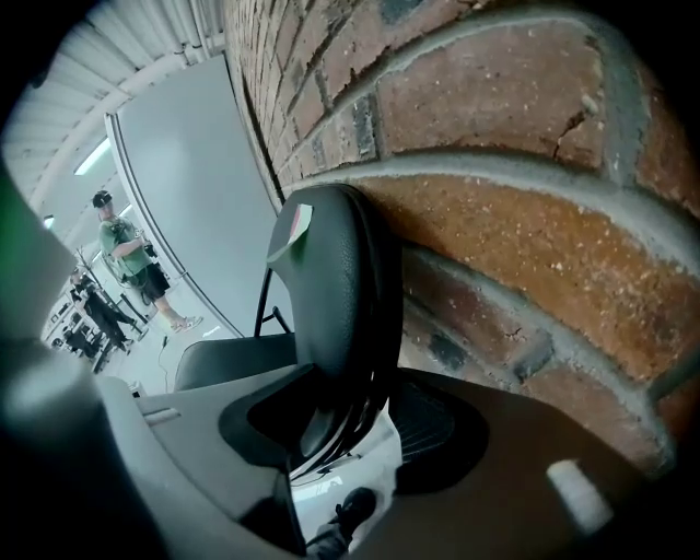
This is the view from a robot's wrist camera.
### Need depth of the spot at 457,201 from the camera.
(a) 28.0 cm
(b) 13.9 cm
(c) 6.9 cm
c

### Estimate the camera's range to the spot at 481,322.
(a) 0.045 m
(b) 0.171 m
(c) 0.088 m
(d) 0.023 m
c

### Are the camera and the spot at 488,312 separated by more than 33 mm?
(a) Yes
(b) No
a

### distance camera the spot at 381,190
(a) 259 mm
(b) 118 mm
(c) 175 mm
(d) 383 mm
b

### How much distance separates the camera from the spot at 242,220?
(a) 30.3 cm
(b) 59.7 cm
b

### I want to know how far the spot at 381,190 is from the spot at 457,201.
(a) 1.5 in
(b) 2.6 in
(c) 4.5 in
b

